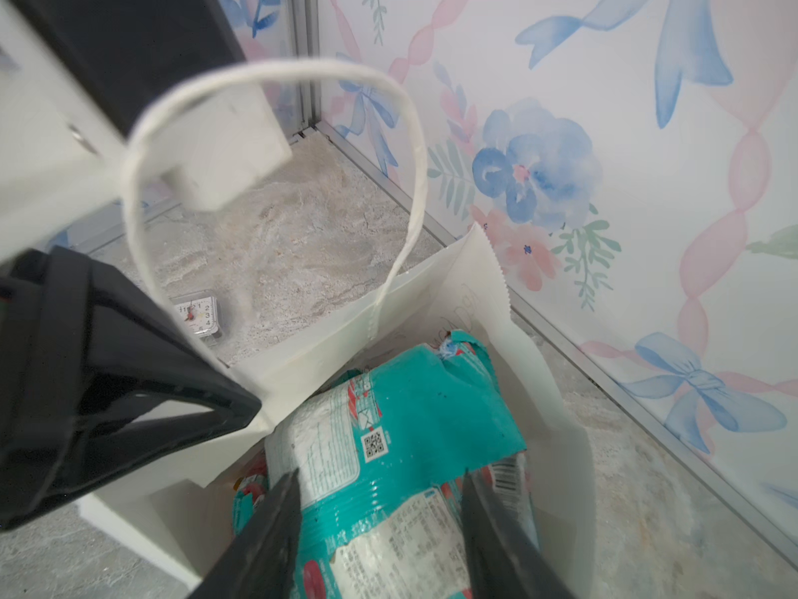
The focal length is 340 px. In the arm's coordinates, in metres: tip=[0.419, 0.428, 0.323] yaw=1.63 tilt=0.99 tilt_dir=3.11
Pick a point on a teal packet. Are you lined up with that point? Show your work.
Teal packet: pixel (385, 440)
Spot straight below the gripper: (358, 497)
Gap right in the image: about 0.012 m
Gap up in the image: about 0.022 m
Image right, in the arm's axes = (cos(yaw), sin(yaw)) = (cos(1.63), sin(1.63)) = (-0.059, 0.998)
Image up, in the arm's axes = (-sin(yaw), cos(yaw)) = (-0.998, -0.059)
Move = gap right * image right + gap up * image up = 0.012 * (-0.059, 0.998) + 0.022 * (-0.998, -0.059) = (-0.023, 0.011) m
Target = tip + move = (0.419, 0.428) + (-0.023, 0.011) = (0.396, 0.439) m
Distance to move = sqrt((-0.023)^2 + 0.011^2) = 0.025 m
Lined up (within 0.02 m)? 0.025 >= 0.02, so no
